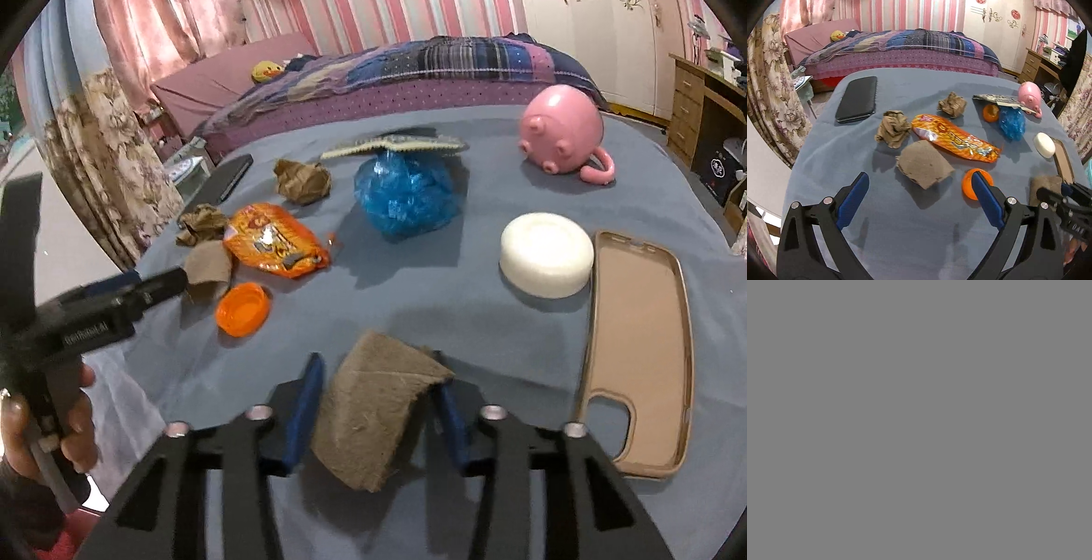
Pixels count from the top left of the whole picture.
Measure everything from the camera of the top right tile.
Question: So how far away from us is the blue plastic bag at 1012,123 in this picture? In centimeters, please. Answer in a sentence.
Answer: Along the camera's viewing axis, the blue plastic bag at 1012,123 is 17.5 cm out.

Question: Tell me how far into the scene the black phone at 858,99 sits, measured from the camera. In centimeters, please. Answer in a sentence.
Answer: From the viewpoint of this photo, the black phone at 858,99 is 24.2 cm away.

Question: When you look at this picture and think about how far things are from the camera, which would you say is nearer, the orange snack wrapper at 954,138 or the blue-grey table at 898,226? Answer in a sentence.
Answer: Of the blue-grey table at 898,226 and the orange snack wrapper at 954,138, the one nearer the lens is the blue-grey table.

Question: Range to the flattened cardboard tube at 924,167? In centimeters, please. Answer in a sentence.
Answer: The flattened cardboard tube at 924,167 is at a depth of 14.4 cm.

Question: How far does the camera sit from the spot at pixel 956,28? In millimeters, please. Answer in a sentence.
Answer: The spot at pixel 956,28 lies at roughly 2051 mm from the camera.

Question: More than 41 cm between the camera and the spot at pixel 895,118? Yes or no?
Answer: no

